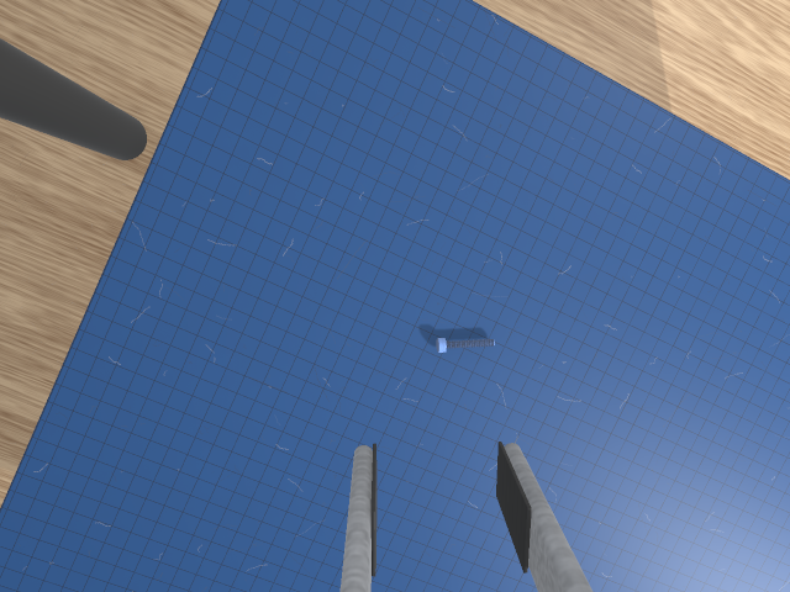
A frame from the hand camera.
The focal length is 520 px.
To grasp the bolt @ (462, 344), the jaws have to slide right.
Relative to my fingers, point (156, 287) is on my left.
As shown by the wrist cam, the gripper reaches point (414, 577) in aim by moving down.
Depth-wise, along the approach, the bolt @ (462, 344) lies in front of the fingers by 29.9 cm.
